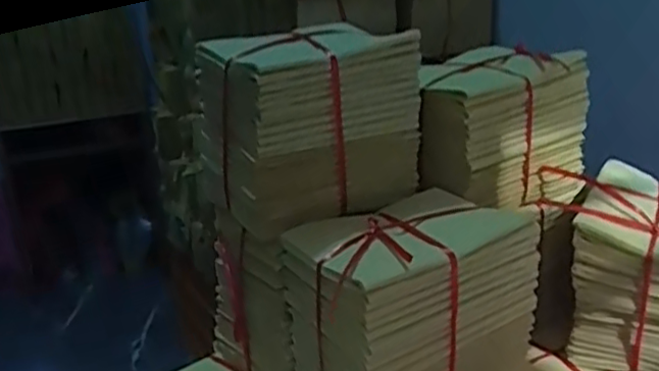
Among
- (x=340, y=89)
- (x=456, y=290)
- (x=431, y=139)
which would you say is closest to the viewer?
(x=456, y=290)

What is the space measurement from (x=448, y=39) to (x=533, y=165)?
35.11 inches

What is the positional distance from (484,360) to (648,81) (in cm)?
49.1

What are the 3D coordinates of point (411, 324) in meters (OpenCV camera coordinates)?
(0.057, 0.096, 0.463)

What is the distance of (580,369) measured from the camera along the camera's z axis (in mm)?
611

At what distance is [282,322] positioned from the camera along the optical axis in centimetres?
55.8

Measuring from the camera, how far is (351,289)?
0.438 meters

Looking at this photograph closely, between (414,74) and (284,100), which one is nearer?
(284,100)

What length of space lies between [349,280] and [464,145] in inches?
7.40

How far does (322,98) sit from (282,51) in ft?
0.156

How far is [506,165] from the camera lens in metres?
0.593

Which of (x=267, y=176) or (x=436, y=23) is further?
(x=436, y=23)

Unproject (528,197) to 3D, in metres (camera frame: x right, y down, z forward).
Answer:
(0.185, 0.011, 0.623)

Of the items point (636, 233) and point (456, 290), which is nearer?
point (456, 290)

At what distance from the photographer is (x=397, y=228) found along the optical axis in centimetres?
50.7

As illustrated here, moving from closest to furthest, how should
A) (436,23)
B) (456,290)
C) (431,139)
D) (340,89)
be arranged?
(456,290) < (340,89) < (431,139) < (436,23)

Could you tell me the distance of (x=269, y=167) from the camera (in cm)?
52.1

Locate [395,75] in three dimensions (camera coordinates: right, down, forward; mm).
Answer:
(54, -89, 548)

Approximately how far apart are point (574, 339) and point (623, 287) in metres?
0.073

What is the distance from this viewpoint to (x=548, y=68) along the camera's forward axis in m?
0.595

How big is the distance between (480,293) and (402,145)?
150mm

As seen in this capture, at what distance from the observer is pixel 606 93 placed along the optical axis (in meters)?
0.823

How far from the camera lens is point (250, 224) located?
0.561 m
